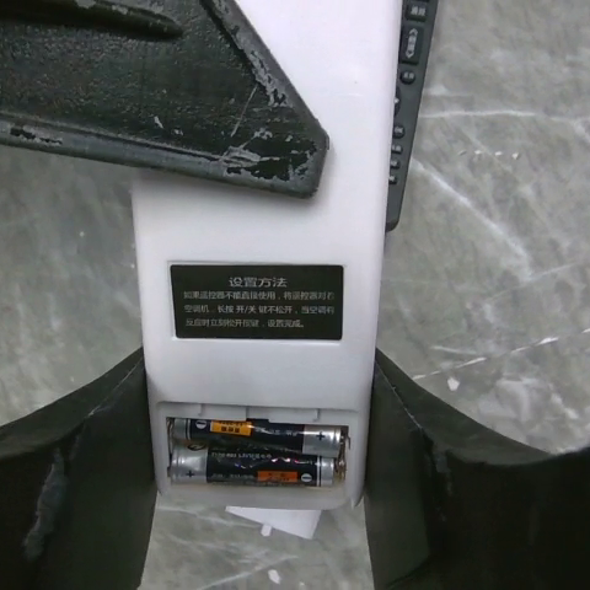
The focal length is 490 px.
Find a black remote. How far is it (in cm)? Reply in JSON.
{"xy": [397, 178], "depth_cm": 23.8}
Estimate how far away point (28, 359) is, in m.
0.266
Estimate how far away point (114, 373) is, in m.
0.113
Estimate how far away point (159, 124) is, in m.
0.081
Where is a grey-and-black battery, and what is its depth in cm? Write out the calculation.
Location: (307, 439)
Edges: (171, 424), (343, 443)
Size in the image = √((343 − 171)² + (443 − 424)²) = 173 px
Real size ≈ 4.1 cm
Distance from the camera = focal length × real size ÷ size in the image = 490 × 4.1 ÷ 173 = 11.6 cm
